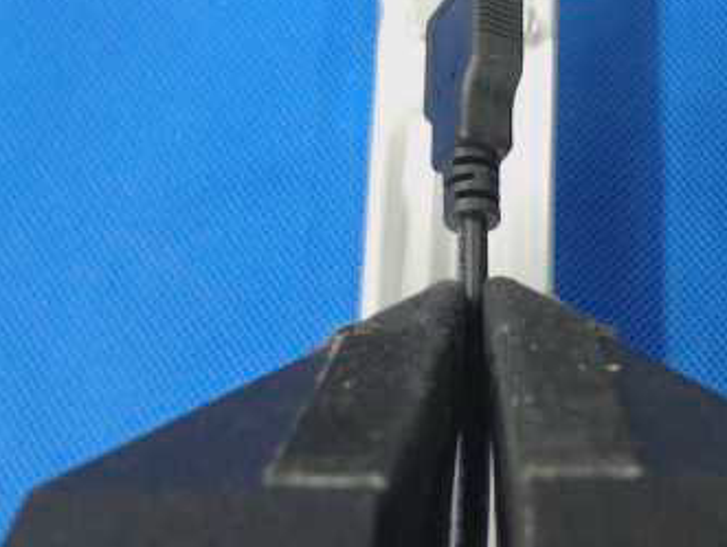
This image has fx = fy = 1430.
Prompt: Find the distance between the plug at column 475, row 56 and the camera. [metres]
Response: 0.152 m

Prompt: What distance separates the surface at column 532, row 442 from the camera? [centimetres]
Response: 9.6 cm

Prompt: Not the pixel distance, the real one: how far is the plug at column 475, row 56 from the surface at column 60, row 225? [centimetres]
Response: 11.7 cm

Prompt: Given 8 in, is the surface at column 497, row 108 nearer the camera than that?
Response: yes

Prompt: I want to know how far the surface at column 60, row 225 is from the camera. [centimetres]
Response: 24.9 cm

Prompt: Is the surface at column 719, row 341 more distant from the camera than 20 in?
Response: no

